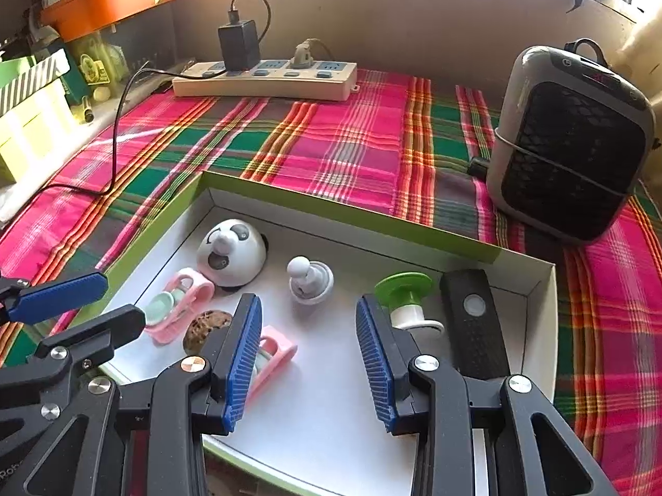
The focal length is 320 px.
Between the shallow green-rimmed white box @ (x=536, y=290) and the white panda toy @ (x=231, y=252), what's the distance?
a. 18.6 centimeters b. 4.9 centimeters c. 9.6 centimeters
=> a
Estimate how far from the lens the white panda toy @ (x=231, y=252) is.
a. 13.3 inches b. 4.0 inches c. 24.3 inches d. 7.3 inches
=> d
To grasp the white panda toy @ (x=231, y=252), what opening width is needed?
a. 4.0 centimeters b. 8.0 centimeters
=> a
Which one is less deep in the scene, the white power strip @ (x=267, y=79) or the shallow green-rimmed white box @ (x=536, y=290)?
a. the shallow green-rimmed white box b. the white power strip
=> a
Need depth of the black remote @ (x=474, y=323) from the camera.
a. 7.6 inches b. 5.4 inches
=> b
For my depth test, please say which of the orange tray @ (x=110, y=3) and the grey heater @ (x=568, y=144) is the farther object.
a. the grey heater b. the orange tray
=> b
